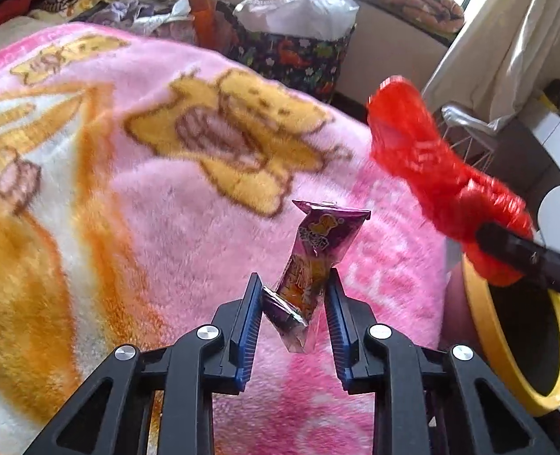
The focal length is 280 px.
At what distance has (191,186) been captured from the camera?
0.641ft

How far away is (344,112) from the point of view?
55.67 inches

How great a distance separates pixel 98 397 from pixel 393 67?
150.6cm

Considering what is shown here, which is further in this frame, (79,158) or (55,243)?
(79,158)

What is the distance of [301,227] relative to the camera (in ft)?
0.353

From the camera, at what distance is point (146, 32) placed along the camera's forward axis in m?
0.815

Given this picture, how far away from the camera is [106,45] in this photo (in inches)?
12.70

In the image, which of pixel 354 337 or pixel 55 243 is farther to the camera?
pixel 55 243

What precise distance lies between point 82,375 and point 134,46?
460 millimetres

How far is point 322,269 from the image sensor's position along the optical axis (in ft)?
0.350

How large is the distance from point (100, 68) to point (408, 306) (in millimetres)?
445

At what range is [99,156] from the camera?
0.580ft

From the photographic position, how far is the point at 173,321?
13.4 centimetres

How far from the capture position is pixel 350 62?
1.205 metres

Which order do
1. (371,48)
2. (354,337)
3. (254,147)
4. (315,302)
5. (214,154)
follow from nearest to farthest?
1. (354,337)
2. (315,302)
3. (214,154)
4. (254,147)
5. (371,48)

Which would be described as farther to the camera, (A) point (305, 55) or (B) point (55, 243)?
(A) point (305, 55)

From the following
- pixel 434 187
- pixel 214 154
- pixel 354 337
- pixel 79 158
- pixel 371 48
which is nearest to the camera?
pixel 354 337

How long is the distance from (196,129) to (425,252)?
0.242 metres

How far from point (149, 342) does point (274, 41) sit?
3.536 ft

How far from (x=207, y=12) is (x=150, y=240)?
1.482 meters

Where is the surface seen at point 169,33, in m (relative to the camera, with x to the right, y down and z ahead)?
(-0.501, -0.849, 0.920)

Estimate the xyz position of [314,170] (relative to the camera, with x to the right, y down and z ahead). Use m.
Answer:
(0.033, -0.055, 0.256)

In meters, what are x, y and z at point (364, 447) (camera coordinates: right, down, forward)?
(0.048, 0.130, 0.117)
